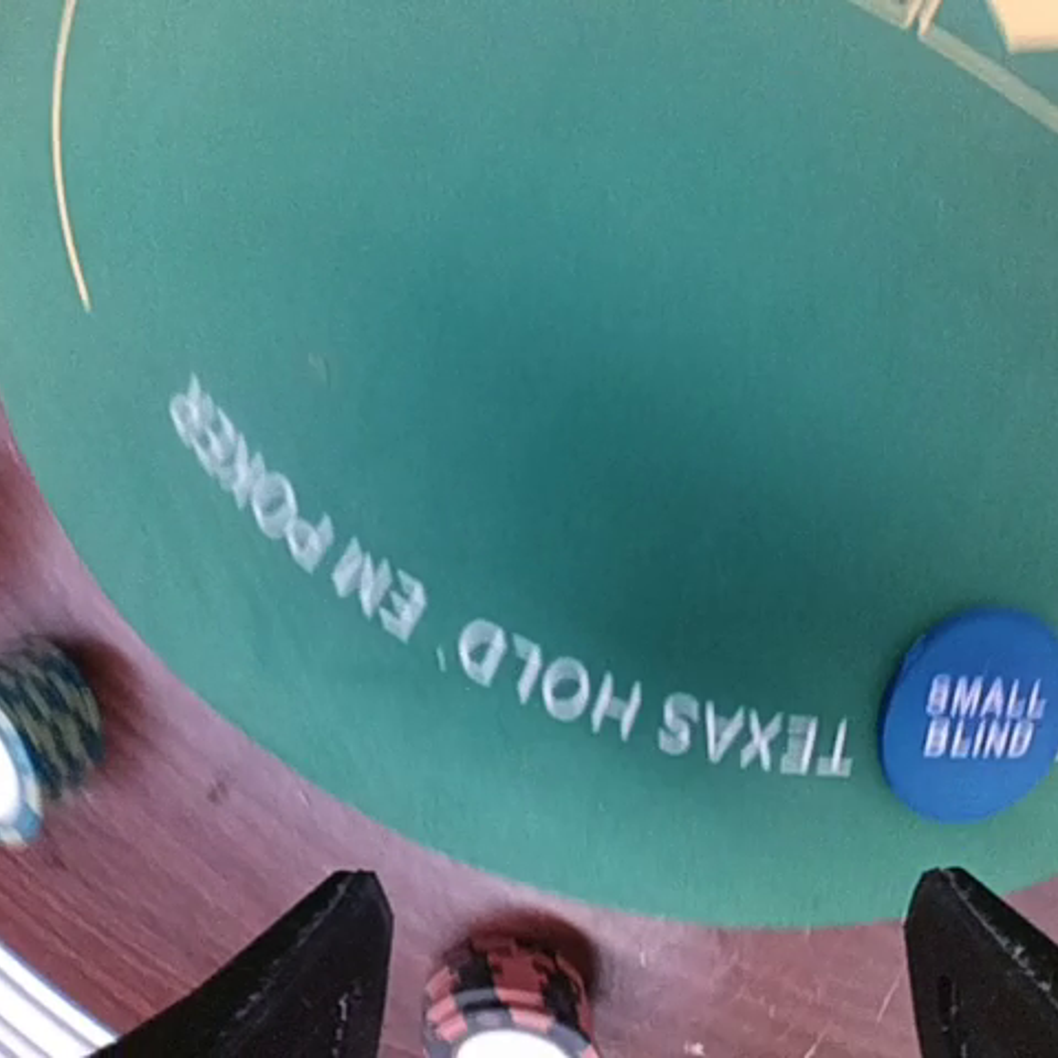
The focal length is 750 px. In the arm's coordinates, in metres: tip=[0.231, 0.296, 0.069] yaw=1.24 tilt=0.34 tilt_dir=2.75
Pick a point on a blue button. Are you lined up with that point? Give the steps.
Blue button: at (981, 699)
Spot straight below the gripper: (641, 767)
Gap right in the picture ≈ 0.073 m
Gap up in the picture ≈ 0.011 m
Picture right, in the arm's axes = (cos(yaw), sin(yaw)) = (cos(1.24), sin(1.24)) = (0.325, 0.946)
Picture up, in the arm's axes = (-sin(yaw), cos(yaw)) = (-0.946, 0.325)
Move = gap right × picture right + gap up × picture up = 0.073 × (0.325, 0.946) + 0.011 × (-0.946, 0.325) = (0.013, 0.073) m
New position = tip + move = (0.231, 0.296) + (0.013, 0.073) = (0.244, 0.369) m
Distance to move = √(0.013² + 0.073²) = 0.074 m
Lined up (within 0.02 m)? 0.074 ≥ 0.02, so no
